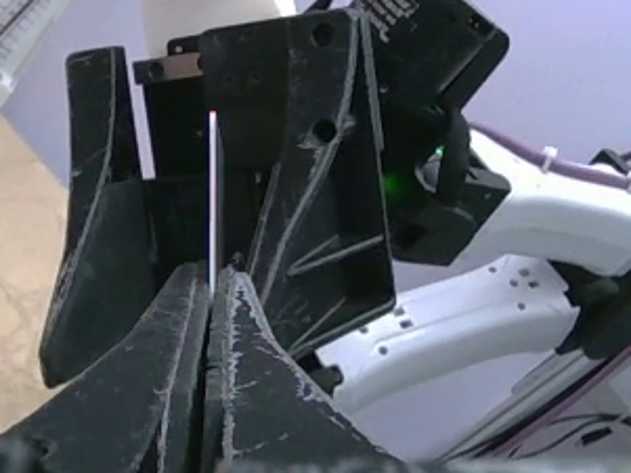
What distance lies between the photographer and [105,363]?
9.9cm

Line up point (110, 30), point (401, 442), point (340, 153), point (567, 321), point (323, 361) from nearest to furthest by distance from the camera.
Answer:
1. point (340, 153)
2. point (323, 361)
3. point (567, 321)
4. point (110, 30)
5. point (401, 442)

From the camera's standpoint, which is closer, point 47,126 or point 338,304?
point 338,304

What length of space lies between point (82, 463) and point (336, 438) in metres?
0.02

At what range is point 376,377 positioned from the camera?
524mm

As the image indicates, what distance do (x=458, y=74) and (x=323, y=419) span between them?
0.29 metres

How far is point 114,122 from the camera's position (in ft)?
0.91

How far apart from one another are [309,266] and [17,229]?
1.537ft

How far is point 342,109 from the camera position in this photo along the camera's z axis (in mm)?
255

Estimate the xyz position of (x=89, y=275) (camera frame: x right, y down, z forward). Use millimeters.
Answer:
(-71, 12, 253)

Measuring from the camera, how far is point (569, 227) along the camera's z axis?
50.1cm

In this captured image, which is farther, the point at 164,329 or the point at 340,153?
the point at 340,153

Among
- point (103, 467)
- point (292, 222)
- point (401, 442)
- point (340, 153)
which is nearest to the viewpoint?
point (103, 467)

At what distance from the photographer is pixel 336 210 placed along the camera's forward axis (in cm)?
27.5

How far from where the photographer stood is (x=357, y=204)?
274 millimetres

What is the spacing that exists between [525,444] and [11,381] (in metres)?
0.53

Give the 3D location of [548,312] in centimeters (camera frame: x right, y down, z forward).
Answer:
(15.6, 5.1, 57.1)

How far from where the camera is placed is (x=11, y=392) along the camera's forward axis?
0.51 metres

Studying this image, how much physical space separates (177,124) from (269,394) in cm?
22.6

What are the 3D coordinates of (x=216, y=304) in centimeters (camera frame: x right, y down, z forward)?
(-1.5, 1.0, 12.5)

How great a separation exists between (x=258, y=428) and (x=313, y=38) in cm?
19.9

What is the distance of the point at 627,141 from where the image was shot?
0.78m
